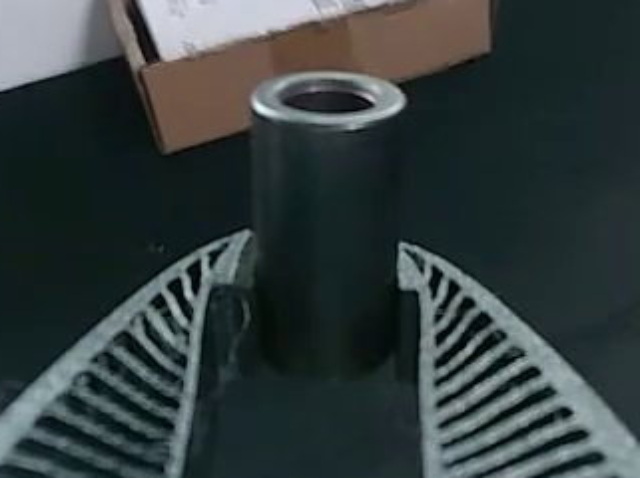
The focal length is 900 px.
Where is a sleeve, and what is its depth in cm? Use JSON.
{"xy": [323, 228], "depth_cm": 11.6}
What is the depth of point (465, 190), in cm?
38.7
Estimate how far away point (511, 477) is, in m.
0.089
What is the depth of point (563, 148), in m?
0.403
